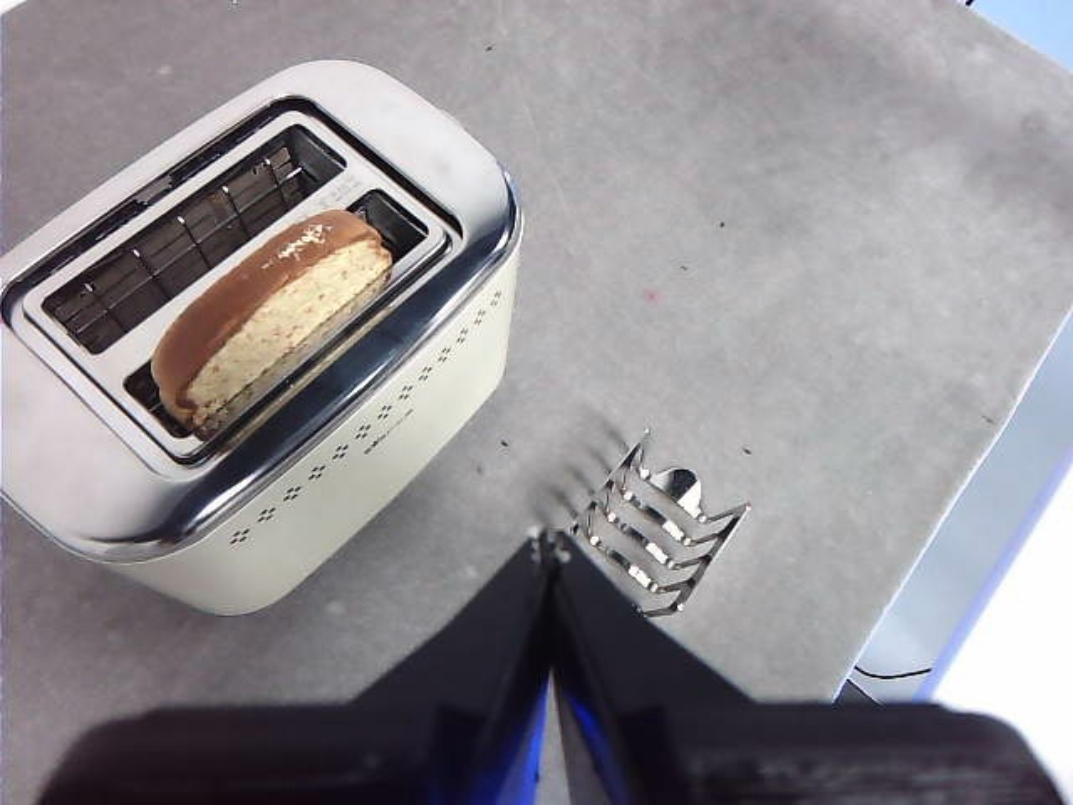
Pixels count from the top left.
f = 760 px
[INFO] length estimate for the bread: 0.102 meters
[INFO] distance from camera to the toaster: 0.301 meters
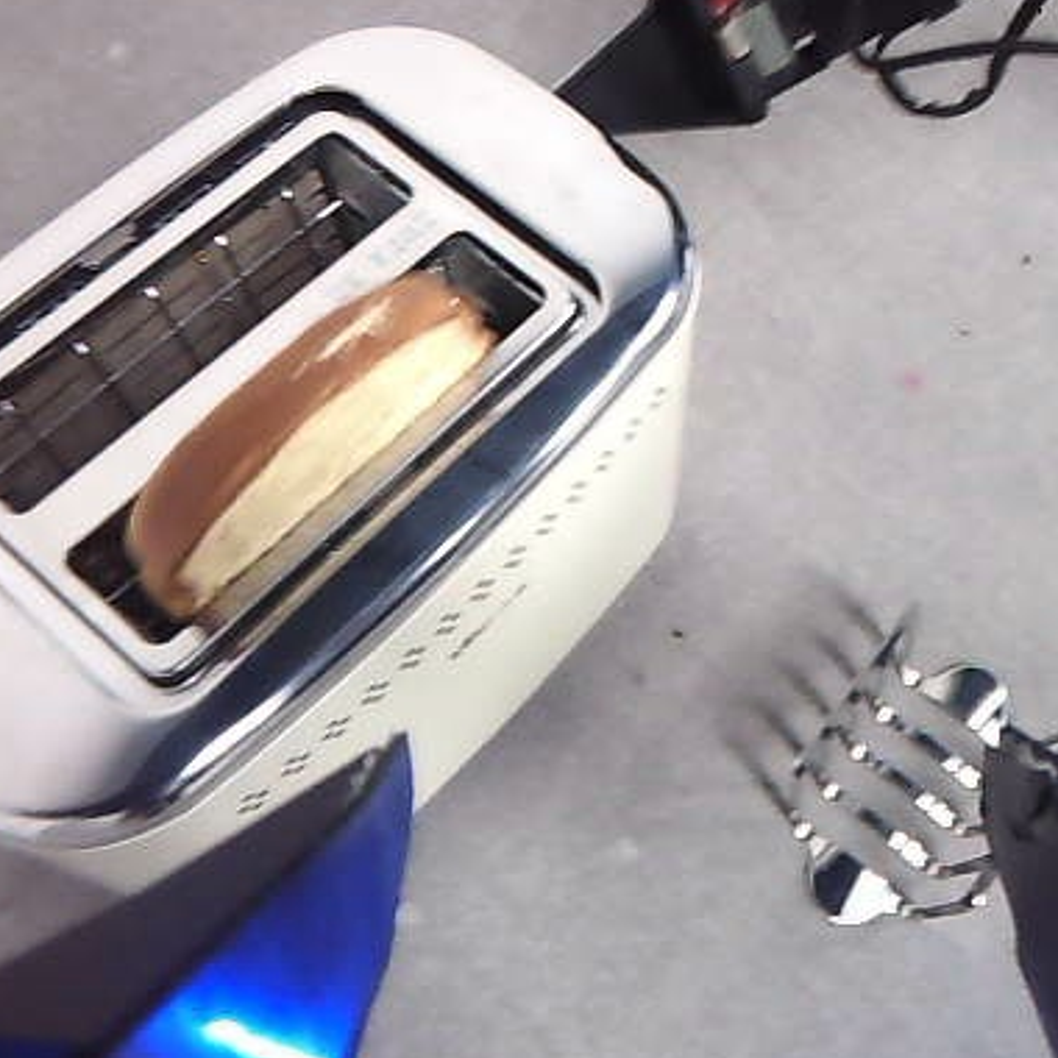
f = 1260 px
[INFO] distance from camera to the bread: 0.296 meters
